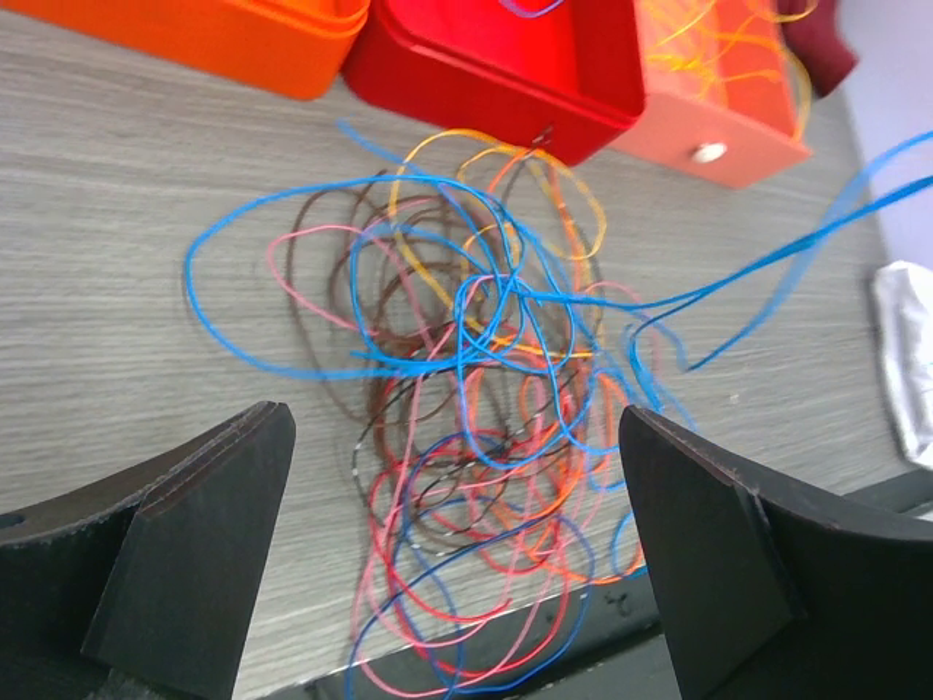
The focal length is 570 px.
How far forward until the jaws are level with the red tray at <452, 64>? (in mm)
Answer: 219
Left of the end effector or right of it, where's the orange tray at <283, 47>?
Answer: left
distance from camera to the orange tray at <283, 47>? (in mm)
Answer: 262
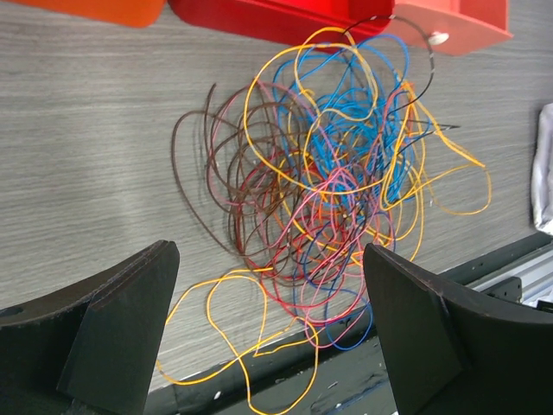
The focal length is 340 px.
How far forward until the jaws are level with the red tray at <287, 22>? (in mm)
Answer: 203
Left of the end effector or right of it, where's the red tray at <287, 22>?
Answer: right
